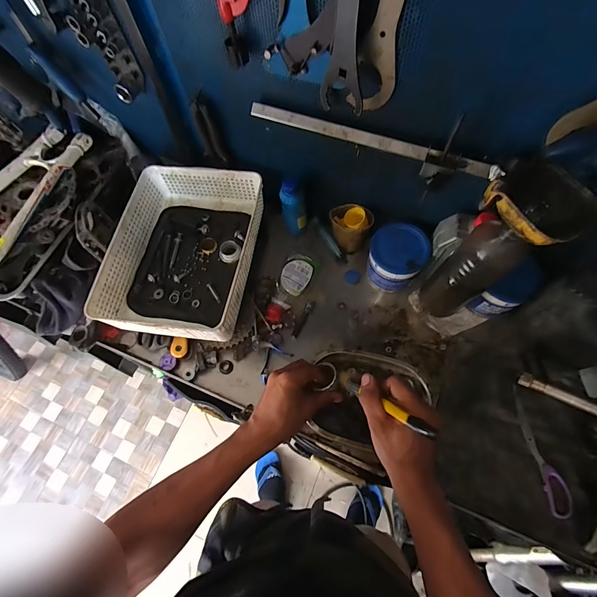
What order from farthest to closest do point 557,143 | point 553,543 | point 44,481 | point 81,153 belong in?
point 44,481, point 81,153, point 553,543, point 557,143

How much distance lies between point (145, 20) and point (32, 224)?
41.1 centimetres

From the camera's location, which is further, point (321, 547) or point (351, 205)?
point (351, 205)

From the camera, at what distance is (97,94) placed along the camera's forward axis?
66.2 centimetres

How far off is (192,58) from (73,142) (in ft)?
1.092

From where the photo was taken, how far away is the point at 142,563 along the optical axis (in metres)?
0.344

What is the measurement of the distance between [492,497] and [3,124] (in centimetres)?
111.2

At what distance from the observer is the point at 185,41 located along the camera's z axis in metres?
0.481

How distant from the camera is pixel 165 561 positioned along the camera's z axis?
364mm

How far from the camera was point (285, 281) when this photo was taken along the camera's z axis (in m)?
0.641

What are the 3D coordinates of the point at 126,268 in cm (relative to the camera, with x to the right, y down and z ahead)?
(-33.0, -5.7, 62.7)

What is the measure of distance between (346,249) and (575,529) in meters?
0.579

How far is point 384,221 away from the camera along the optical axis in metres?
0.629

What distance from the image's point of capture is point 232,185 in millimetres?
664

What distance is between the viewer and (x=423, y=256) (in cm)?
57.1

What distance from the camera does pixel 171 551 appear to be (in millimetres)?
368

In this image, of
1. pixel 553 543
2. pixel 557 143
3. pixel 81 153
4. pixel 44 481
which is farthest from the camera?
pixel 44 481

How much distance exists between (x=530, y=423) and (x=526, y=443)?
0.033 metres

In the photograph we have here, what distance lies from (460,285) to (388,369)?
188 mm

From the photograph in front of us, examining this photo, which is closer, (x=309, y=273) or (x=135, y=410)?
(x=309, y=273)

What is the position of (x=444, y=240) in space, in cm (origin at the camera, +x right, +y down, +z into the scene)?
(24.1, -9.5, 54.2)

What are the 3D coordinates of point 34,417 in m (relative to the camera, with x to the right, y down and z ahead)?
(-1.147, 0.515, 1.422)

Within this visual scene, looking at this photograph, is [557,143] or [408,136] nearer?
[557,143]
